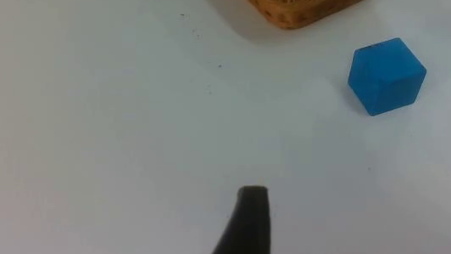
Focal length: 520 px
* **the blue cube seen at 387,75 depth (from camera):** 0.490 meters
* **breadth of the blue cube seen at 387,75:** 0.073 meters
